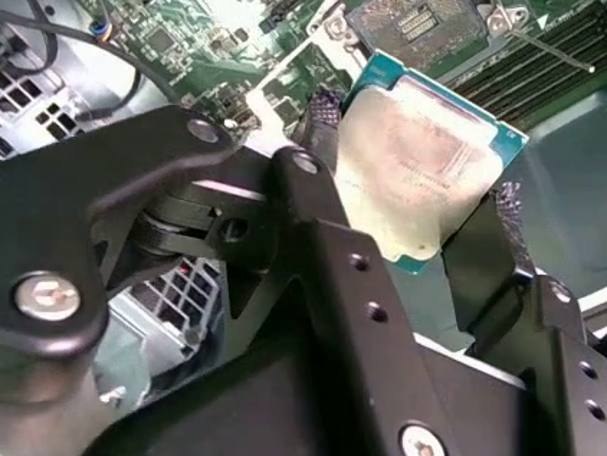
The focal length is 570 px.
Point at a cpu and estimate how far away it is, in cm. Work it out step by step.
Location: (417, 169)
Edge pixels: (338, 125), (474, 208)
Apparent span = √((474 - 338)² + (208 - 125)²) = 159 px
Actual span ≈ 4.2 cm
Distance = focal length × actual span / apparent span = 570 × 4.2 / 159 = 15.1 cm
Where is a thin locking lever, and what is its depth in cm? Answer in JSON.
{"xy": [563, 56], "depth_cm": 31.1}
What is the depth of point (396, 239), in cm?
15.6
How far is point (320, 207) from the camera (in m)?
0.10
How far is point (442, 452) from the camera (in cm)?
6.4
